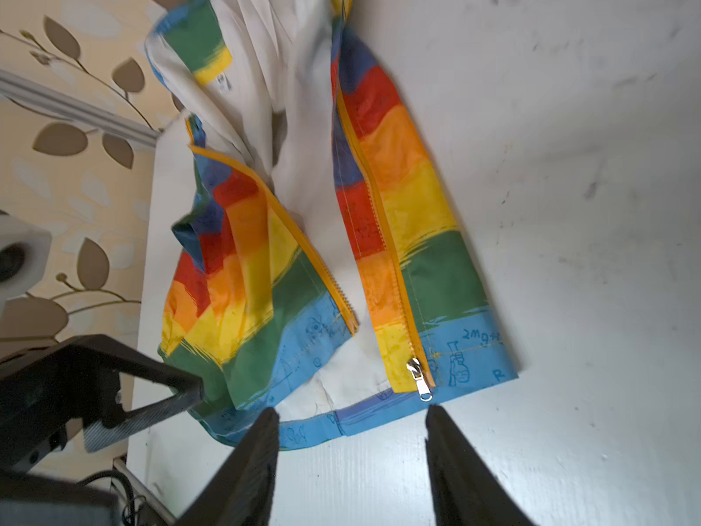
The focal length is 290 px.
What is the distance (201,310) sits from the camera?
448 mm

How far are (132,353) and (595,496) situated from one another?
0.293m

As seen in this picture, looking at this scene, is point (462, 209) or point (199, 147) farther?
point (199, 147)

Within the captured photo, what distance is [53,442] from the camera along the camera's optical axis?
0.648 ft

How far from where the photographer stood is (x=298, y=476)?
0.297 meters

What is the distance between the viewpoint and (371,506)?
24.1cm

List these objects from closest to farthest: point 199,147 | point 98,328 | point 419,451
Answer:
point 419,451
point 199,147
point 98,328

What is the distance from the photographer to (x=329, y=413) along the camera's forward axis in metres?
0.270

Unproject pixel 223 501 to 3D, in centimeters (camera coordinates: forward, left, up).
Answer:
(6.8, 2.9, -5.0)

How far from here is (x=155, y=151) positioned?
807 mm

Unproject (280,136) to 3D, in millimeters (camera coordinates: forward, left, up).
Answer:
(357, 85, 146)

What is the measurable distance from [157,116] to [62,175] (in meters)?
0.235

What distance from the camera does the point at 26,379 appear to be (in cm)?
17.5

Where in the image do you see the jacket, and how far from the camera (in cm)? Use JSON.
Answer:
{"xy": [399, 205], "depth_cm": 24.0}

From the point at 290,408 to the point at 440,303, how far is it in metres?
0.189

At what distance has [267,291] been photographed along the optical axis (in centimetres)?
31.2

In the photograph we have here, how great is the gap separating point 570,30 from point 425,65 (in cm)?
10.3

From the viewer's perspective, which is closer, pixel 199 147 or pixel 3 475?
pixel 3 475
